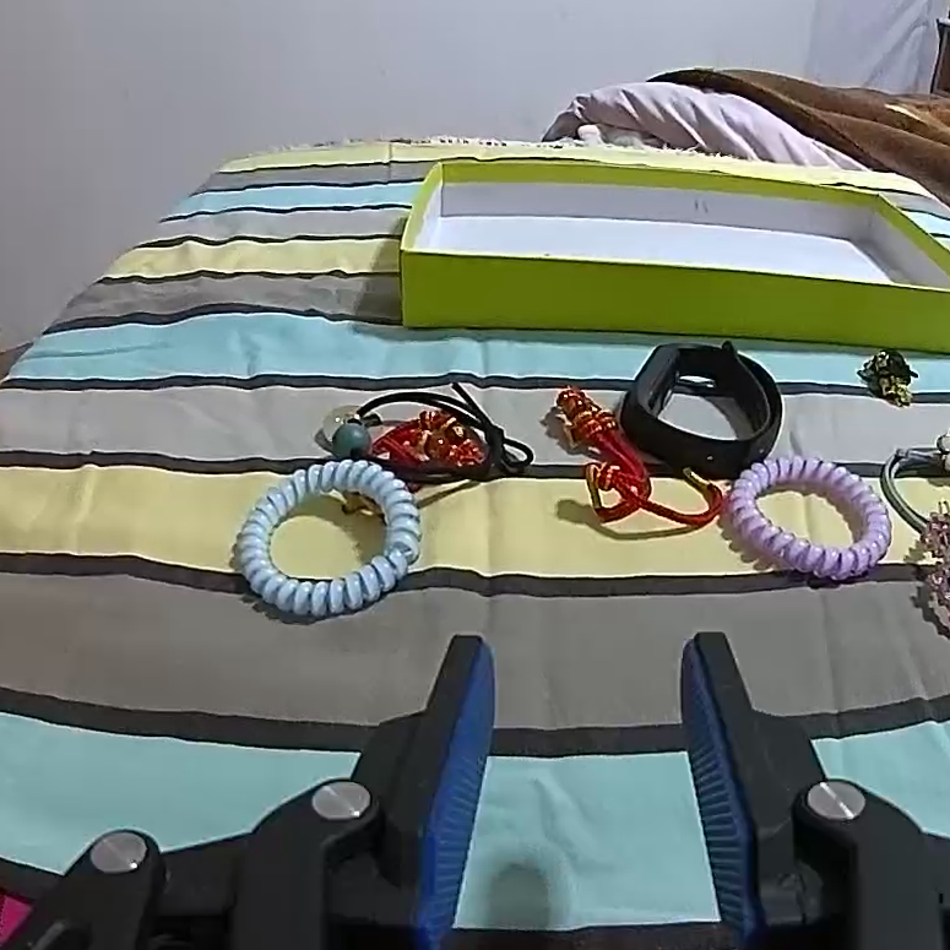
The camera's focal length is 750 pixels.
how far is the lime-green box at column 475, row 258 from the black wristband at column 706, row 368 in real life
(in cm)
about 10.3 cm
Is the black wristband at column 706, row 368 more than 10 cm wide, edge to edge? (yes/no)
no
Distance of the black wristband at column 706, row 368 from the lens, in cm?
about 29.2 cm
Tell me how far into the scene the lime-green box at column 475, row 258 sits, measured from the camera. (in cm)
about 29.5 cm
